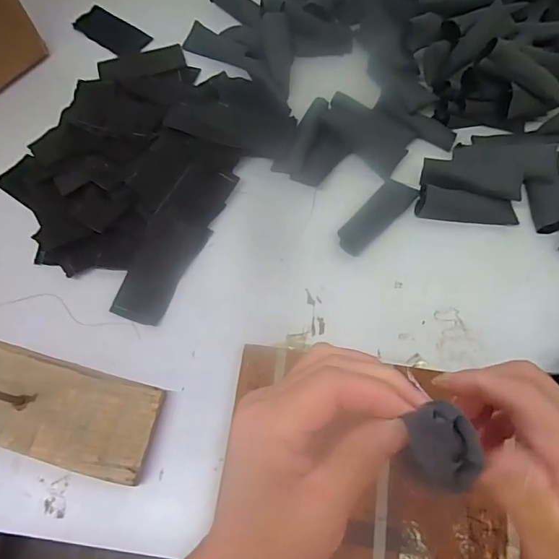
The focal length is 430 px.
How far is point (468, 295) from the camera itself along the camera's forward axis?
0.451m

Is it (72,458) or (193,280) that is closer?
(72,458)

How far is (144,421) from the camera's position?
378mm

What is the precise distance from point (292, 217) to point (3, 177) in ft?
1.160

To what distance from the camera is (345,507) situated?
164mm

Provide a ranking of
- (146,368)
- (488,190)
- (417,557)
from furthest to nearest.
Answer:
(488,190), (146,368), (417,557)

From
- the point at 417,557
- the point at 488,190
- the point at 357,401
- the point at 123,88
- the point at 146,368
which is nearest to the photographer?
the point at 357,401

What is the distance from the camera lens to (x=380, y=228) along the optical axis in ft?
1.565

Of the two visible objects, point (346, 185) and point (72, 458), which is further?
point (346, 185)

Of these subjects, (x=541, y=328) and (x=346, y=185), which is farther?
(x=346, y=185)

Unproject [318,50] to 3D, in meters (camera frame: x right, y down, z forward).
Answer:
(0.053, -0.312, 0.590)

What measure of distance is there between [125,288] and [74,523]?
0.724 feet

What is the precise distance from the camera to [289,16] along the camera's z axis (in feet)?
1.863

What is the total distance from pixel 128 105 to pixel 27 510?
0.451 meters

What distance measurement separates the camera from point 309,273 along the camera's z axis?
45.9 centimetres

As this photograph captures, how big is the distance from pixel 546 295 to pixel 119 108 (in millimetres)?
530

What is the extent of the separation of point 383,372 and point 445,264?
1.022ft

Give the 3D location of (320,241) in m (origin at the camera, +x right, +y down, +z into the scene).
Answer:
(0.045, -0.042, 0.475)

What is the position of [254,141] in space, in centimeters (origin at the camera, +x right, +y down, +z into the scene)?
(-3.0, -16.4, 51.1)

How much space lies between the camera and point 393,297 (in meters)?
0.448

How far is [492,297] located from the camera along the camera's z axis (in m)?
0.451

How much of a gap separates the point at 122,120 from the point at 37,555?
3.440 feet

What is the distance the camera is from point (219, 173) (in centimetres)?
49.4
